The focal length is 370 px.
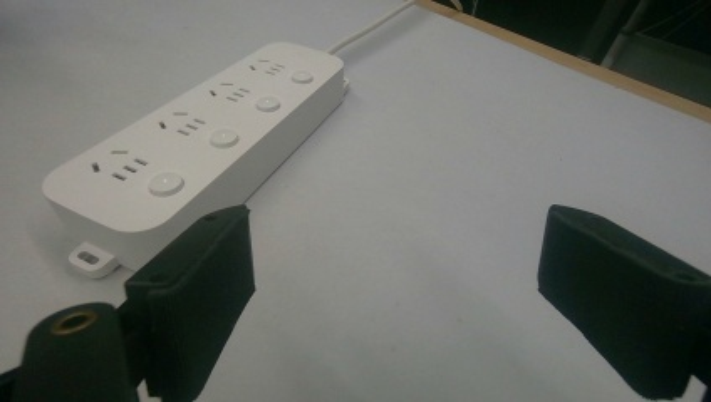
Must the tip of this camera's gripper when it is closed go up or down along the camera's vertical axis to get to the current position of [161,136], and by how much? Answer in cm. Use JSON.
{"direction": "up", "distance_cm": 4.1}

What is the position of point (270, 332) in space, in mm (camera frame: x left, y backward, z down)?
(36, -158, 57)

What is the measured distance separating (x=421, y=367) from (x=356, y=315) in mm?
36

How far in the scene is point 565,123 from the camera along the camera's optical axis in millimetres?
312

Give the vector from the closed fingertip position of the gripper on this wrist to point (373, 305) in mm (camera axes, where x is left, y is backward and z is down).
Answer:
(0, -59, 43)

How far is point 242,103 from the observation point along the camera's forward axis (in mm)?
227

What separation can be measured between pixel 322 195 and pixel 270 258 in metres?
0.054

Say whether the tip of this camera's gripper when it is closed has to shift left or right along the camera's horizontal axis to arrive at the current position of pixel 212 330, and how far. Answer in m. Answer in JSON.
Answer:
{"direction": "left", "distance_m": 0.037}

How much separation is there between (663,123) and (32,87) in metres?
0.525

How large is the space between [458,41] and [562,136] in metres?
0.185

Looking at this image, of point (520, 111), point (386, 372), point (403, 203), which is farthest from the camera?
point (520, 111)

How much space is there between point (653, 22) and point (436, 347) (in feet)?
6.023

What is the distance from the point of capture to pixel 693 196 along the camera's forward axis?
0.258 m

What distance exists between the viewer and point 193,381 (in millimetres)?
66

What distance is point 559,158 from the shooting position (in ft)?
0.898

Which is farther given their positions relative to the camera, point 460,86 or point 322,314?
point 460,86

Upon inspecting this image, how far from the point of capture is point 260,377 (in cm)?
14.4

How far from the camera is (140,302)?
0.200ft

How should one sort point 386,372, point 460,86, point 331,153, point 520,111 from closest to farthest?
point 386,372 → point 331,153 → point 520,111 → point 460,86

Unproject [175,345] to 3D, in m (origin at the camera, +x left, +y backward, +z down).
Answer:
(0.030, -0.061, 0.025)

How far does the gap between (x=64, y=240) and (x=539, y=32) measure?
1.963 metres

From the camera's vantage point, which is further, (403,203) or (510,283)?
(403,203)

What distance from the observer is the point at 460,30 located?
0.439 m

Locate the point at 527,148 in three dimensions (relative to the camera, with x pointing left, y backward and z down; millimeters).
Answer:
(-132, -279, -40)

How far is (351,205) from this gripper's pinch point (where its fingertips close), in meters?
0.105

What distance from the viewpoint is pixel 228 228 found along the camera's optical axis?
0.080 meters

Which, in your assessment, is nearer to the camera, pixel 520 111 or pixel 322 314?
pixel 322 314
